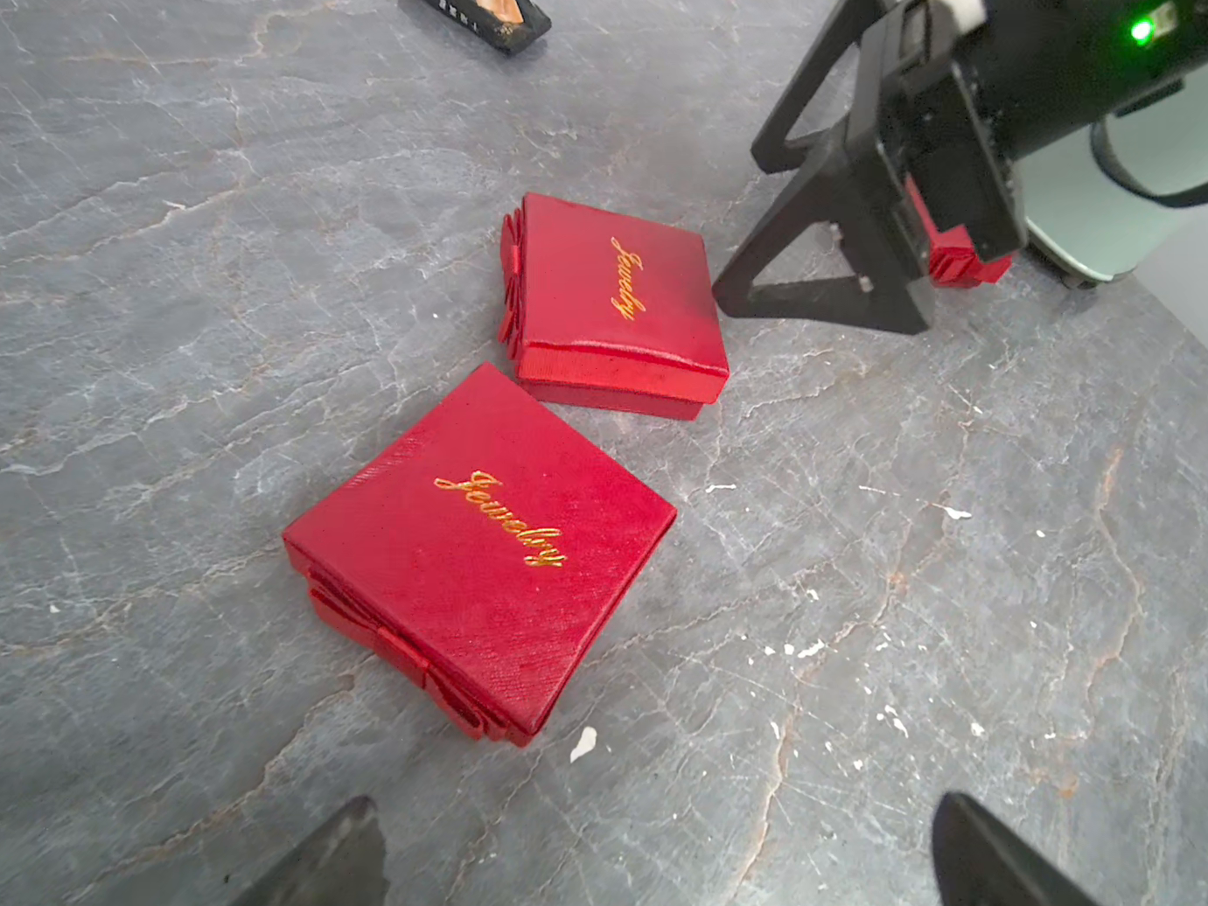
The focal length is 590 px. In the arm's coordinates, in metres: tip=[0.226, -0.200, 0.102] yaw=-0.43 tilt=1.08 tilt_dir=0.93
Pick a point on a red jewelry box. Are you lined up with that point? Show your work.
Red jewelry box: at (472, 556)
Where the gripper would land, going straight down: (540, 848)
Error right in the image ~ -0.034 m
Error up in the image ~ 0.067 m
Image right, in the arm's axes = (cos(yaw), sin(yaw)) = (cos(-0.43), sin(-0.43)) = (0.909, -0.417)
Image up, in the arm's axes = (-sin(yaw), cos(yaw)) = (0.417, 0.909)
Move = error right * image right + error up * image up = -0.034 * (0.909, -0.417) + 0.067 * (0.417, 0.909) = (-0.003, 0.075) m
Target = tip + move = (0.226, -0.200) + (-0.003, 0.075) = (0.223, -0.125) m
Length of the move = sqrt((-0.003)**2 + 0.075**2) = 0.075 m
Lined up (within 0.02 m)? 0.075 >= 0.02, so no
